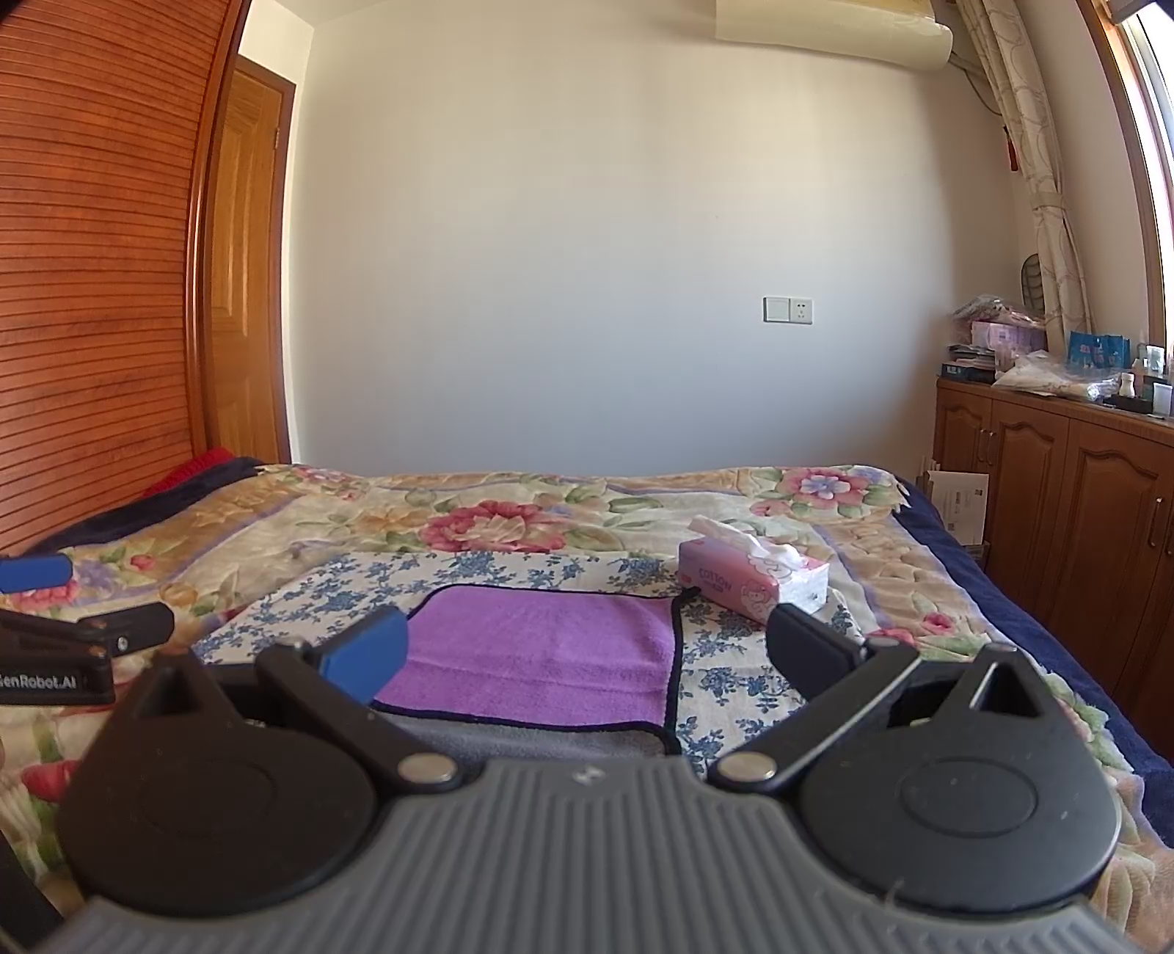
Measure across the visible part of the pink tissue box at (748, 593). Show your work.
Actual size ≈ 6.2 cm
Endpoints: (744, 615), (755, 557)
Apparent size = √((755 - 744)² + (615 - 557)²) = 59 px
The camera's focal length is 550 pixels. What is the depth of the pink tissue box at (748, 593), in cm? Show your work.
Depth = focal length × actual size / apparent size = 550 × 6.2 / 59 = 57.8 cm
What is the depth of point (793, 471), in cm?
108.9
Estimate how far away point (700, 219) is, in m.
1.643
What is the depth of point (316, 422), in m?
2.012
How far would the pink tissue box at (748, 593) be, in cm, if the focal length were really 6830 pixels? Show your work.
Depth = focal length × actual size / apparent size = 6830 × 6.2 / 59 = 717.7 cm
